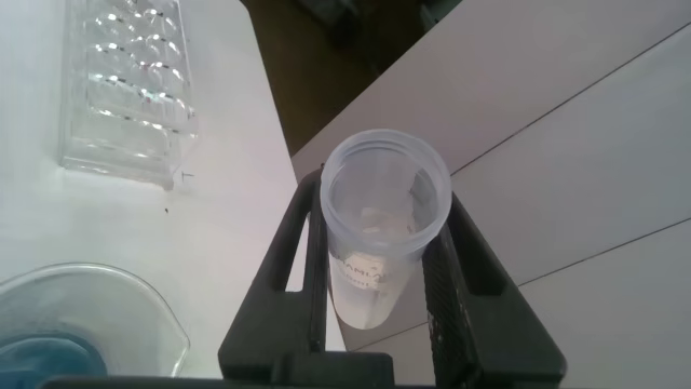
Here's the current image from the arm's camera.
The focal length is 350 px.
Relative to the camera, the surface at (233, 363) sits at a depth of 64 mm.
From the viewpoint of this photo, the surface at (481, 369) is 63 mm away.
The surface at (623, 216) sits 829 mm from the camera.
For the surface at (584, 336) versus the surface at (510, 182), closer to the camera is the surface at (584, 336).
